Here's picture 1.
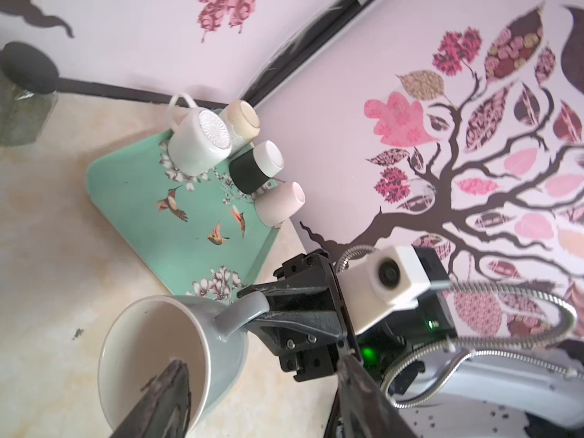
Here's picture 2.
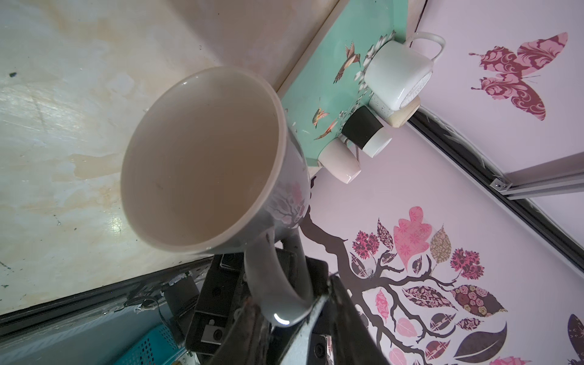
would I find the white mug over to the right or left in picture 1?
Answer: left
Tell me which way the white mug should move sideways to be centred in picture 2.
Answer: left
